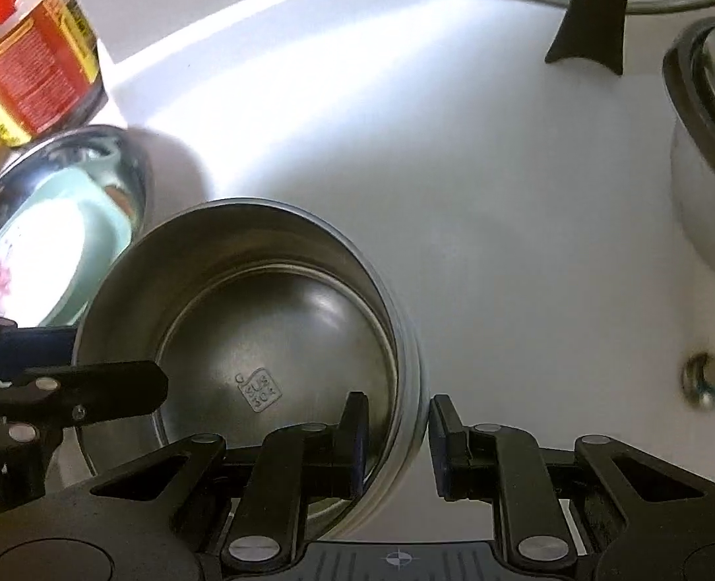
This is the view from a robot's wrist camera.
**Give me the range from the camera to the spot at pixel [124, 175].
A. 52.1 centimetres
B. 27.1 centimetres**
B.

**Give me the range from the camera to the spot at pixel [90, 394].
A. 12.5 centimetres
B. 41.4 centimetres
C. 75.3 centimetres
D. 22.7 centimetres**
A.

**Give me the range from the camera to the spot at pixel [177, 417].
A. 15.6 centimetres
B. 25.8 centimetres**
A.

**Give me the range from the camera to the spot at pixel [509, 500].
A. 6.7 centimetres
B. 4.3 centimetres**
A.

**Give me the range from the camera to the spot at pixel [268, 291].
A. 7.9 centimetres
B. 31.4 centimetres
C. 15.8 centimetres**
C.

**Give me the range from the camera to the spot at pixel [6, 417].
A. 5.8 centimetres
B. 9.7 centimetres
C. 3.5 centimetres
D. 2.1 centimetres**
B.

